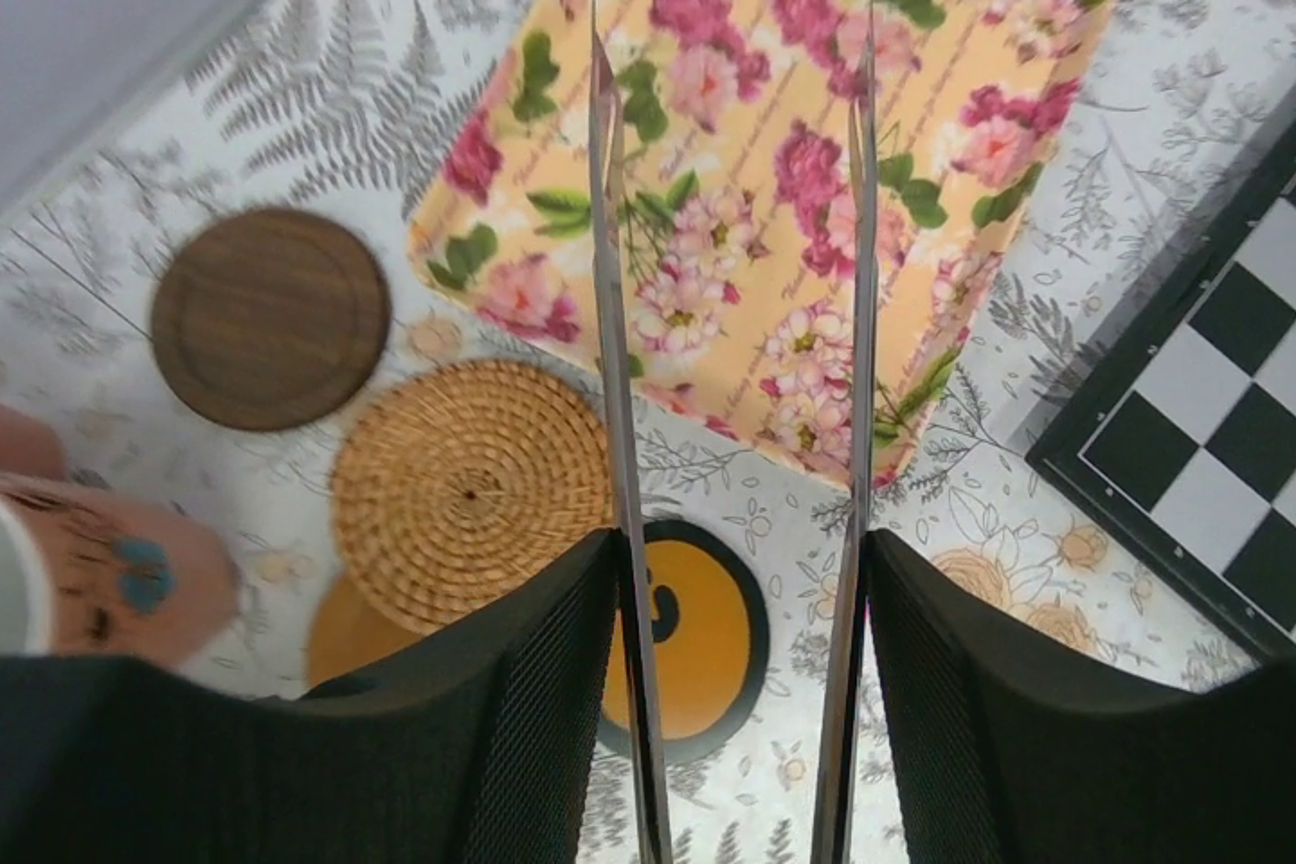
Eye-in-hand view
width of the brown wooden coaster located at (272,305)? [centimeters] 9.0cm
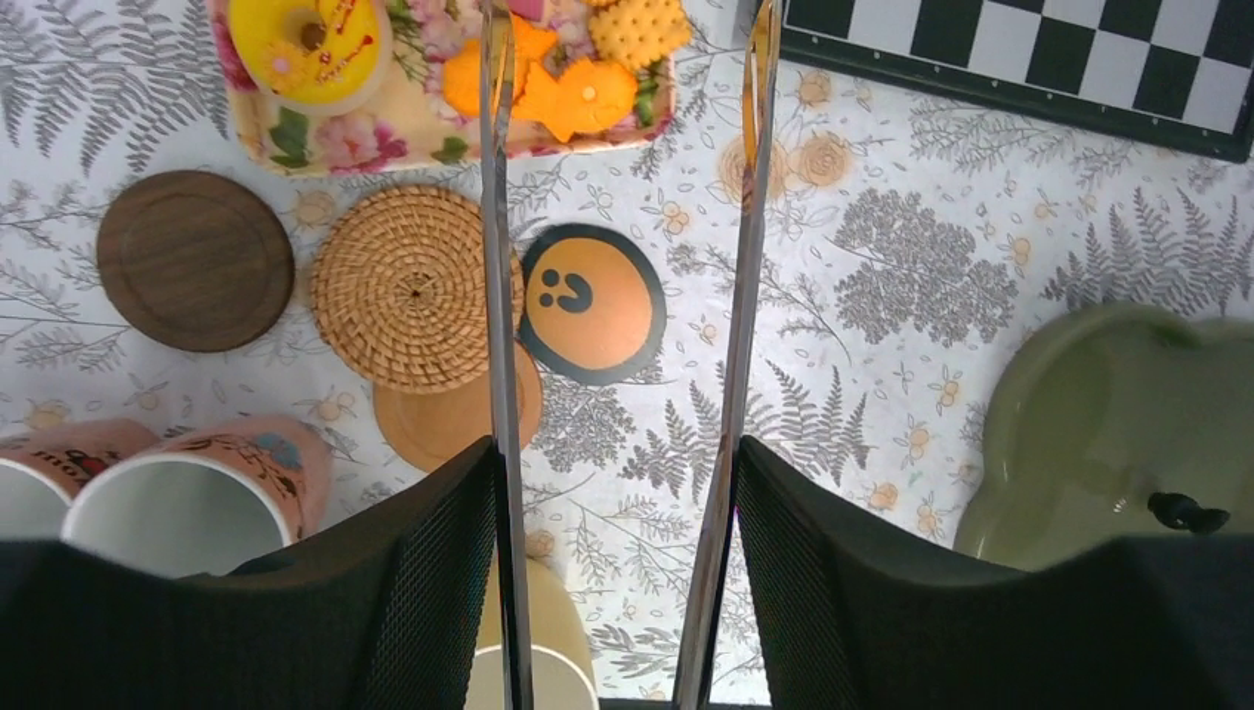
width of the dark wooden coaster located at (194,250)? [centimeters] 9.0cm
